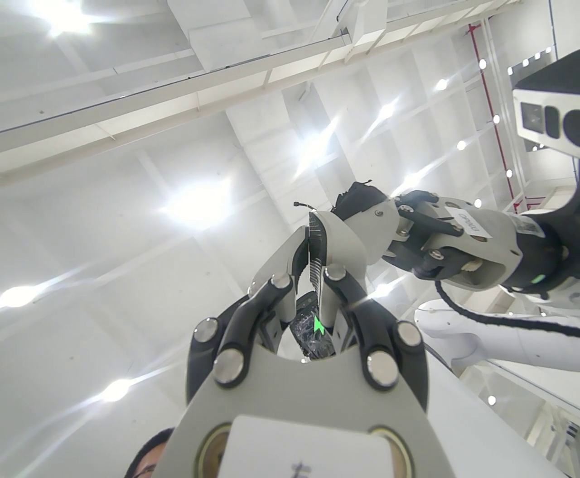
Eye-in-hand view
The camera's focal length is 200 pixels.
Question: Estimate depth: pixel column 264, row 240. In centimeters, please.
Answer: Somewhere near 266.7 centimeters.

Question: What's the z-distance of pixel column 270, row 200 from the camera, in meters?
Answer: About 2.643 meters from the camera.

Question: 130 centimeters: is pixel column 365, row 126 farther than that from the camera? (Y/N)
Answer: Y

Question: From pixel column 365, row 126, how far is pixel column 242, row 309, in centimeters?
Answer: Straight line: 354.6 centimeters.

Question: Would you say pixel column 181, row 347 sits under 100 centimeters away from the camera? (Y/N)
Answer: N

